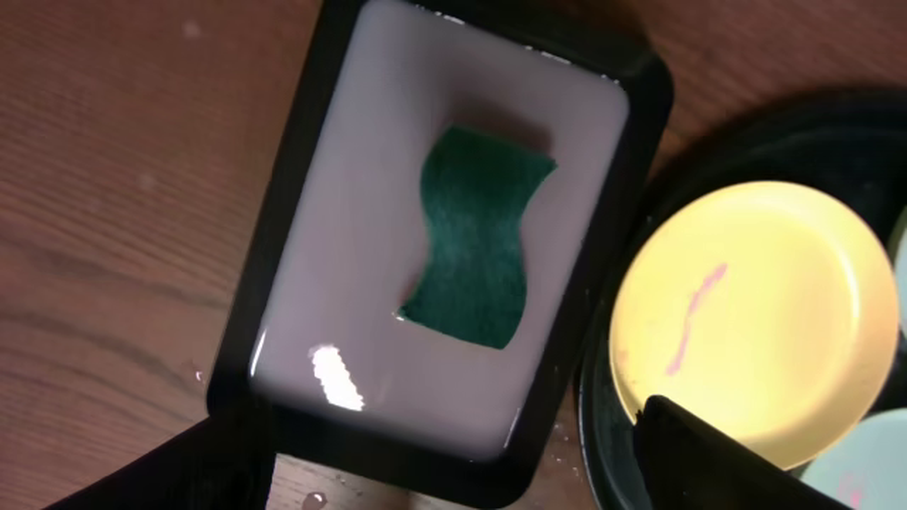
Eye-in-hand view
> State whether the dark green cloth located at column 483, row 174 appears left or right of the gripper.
right
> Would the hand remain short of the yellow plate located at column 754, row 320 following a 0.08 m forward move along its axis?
yes
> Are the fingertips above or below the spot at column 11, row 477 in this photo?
above
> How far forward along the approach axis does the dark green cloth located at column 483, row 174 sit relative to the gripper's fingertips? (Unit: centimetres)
approximately 17.2 cm
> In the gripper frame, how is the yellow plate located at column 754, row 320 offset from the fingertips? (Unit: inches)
7.6 in right, 3.8 in down, 7.0 in forward
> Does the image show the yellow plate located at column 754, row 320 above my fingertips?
yes
